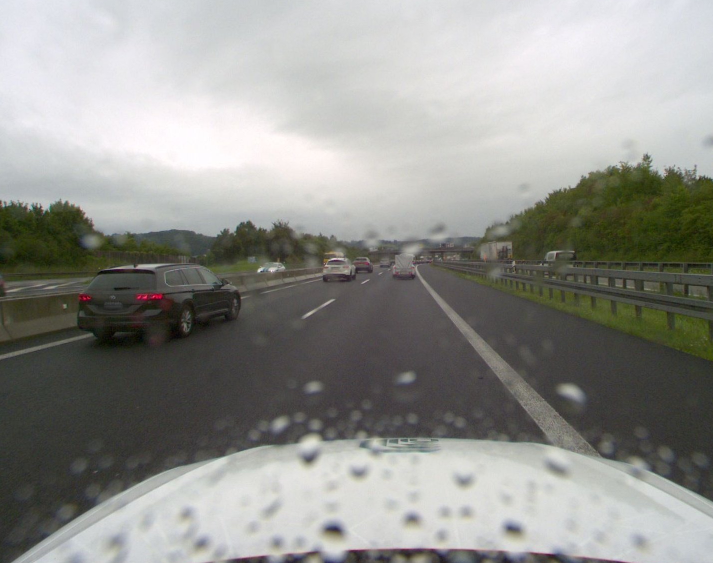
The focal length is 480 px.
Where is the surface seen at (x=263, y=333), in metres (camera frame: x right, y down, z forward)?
(-1.83, 1.03, 10.17)

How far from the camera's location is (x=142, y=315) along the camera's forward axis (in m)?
8.61

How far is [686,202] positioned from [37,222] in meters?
82.8

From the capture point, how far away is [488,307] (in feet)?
46.6

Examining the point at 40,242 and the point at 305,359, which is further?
the point at 40,242

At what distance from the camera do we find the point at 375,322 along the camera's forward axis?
1131cm

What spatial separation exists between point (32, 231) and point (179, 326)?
7764 cm

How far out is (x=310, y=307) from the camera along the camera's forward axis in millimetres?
15605

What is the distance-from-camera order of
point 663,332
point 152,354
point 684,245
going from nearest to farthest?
point 152,354 → point 663,332 → point 684,245

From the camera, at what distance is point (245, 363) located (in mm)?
7341

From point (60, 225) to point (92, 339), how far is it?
8247 cm

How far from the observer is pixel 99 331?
8497mm

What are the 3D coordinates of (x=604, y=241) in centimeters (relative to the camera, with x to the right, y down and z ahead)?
(2760, -437, 5143)

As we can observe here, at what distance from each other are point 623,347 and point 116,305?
840cm

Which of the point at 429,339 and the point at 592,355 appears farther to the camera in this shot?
the point at 429,339

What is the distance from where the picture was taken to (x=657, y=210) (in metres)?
42.2

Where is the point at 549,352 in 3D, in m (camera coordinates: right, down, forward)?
(3.07, 1.10, 7.48)

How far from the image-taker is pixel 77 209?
8168 cm

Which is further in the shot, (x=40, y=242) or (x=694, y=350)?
(x=40, y=242)

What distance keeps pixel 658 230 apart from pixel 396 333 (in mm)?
41479

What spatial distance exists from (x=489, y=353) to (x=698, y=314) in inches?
145

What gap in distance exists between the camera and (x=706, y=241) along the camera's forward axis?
33.9 meters

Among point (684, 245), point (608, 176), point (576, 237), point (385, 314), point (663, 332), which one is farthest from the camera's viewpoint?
point (608, 176)
